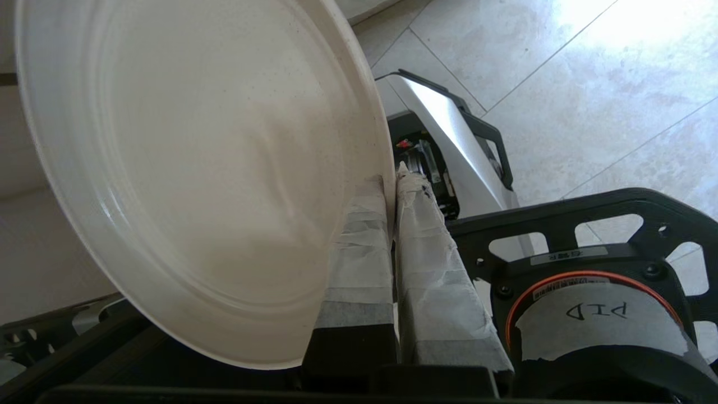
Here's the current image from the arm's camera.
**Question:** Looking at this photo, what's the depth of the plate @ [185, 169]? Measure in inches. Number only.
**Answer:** 8.2

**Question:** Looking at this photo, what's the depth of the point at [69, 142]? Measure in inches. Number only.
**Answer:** 7.3

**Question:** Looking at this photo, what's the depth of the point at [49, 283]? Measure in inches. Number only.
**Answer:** 59.1

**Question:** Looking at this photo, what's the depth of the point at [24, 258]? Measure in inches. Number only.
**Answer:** 57.1

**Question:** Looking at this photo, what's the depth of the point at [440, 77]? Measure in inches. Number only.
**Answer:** 40.4

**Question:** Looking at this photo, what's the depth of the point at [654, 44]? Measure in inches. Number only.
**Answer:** 33.4

